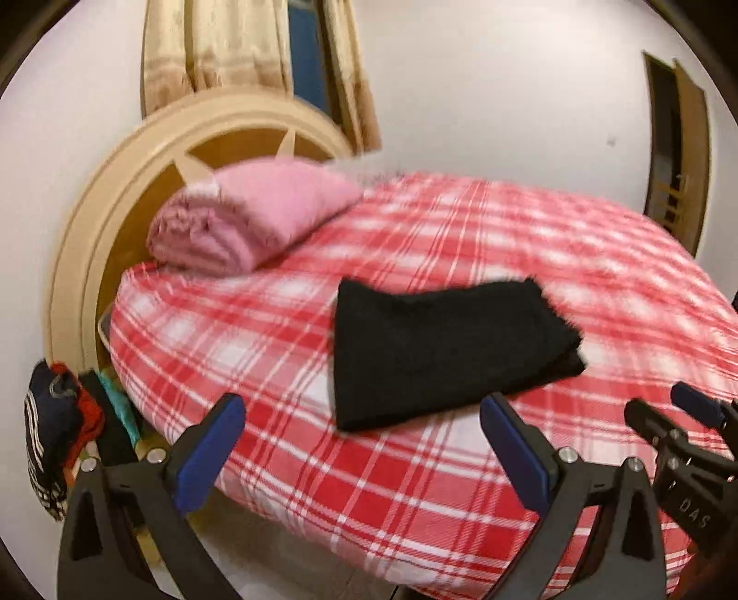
Seen from the camera, the plaid bed at pixel (x=577, y=259) lies at a depth of 52.6 cm.
The spot at (x=309, y=211) lies at roughly 62.8 cm from the camera.
The depth of the spot at (x=297, y=289) exceeds that of the spot at (x=324, y=538) by 27.9 cm.
The spot at (x=172, y=331) has a depth from the camera of 43.7 cm.
A straight line from the plaid bed at pixel (x=577, y=259) to the spot at (x=297, y=289) would be 64.1 cm long.
From where the picture was taken, the spot at (x=371, y=445) is about 25.9 cm away.
From the camera's viewpoint, the farther of the spot at (x=488, y=144) and the spot at (x=425, y=411) is the spot at (x=488, y=144).
